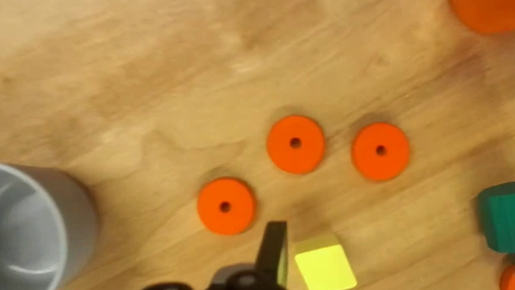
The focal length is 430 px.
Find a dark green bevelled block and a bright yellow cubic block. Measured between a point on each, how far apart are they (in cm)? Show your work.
Dark green bevelled block: at (512, 203), depth ~ 26.3 cm
Bright yellow cubic block: at (326, 271), depth ~ 26.0 cm
Gap across the image ~ 12.0 cm
Depth gap = 26.3 - 26.0 = 0.3 cm
Straight-line distance = sqrt(gap across the image**2 + depth gap**2) = sqrt(12.0**2 + 0.3**2) = 12.0 cm
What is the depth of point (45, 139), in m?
0.274
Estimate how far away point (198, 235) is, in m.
0.286
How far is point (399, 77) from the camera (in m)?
0.289
